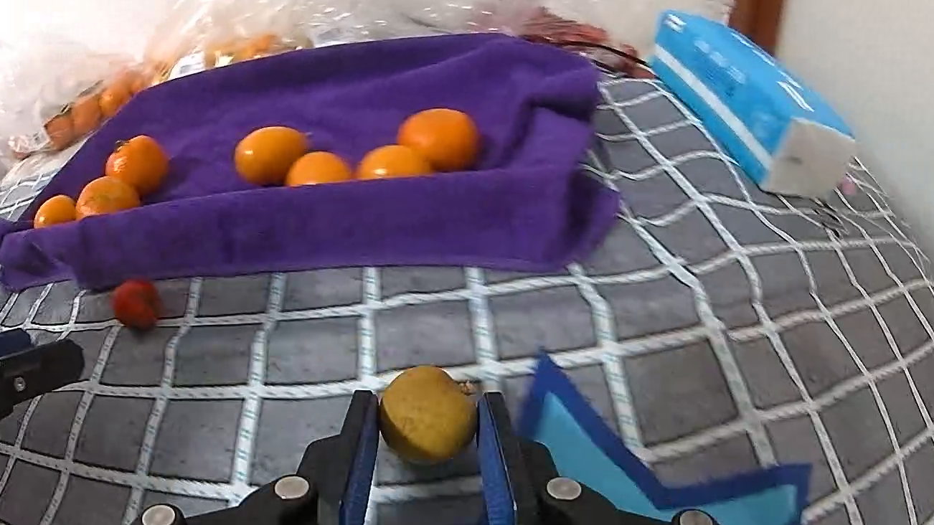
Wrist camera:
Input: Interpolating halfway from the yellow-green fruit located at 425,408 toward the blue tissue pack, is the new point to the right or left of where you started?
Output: right
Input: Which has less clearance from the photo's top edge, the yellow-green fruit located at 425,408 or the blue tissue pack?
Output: the blue tissue pack
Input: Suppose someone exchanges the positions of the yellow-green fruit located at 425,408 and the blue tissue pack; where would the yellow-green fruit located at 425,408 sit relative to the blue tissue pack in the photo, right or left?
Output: right
